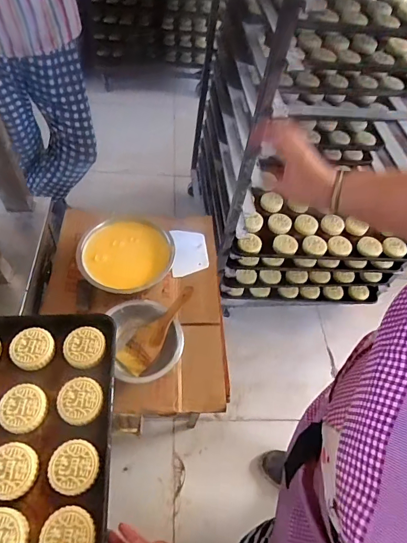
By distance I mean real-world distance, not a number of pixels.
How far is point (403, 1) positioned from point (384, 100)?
27.5cm

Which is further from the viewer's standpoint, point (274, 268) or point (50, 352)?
point (274, 268)

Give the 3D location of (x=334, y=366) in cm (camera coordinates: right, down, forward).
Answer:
(50.1, 36.0, 150.3)

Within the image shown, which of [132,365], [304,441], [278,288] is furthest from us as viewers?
[278,288]

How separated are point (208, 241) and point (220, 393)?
0.407 metres

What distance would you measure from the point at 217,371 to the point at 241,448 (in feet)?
1.872

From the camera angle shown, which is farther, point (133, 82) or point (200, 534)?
point (133, 82)

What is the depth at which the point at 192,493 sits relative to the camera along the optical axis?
3.874ft

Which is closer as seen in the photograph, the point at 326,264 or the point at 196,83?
the point at 326,264

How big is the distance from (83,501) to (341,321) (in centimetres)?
124.0

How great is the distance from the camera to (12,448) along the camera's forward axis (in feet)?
1.883

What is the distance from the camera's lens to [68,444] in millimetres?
583

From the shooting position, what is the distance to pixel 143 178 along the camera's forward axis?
190.0 cm

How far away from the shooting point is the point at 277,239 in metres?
1.202

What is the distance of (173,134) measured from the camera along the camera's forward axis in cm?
221.2

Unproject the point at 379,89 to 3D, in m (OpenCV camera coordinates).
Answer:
(0.570, -0.594, 1.228)

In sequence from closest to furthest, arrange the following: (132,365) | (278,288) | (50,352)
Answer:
(50,352)
(132,365)
(278,288)

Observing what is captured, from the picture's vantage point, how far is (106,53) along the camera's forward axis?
212.9 centimetres

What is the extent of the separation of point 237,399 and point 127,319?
666mm

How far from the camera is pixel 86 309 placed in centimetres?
90.6

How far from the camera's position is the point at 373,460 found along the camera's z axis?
0.851ft

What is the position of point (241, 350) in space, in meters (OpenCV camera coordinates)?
(0.139, 0.292, 1.446)

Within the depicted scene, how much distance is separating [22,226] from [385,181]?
29.74 inches
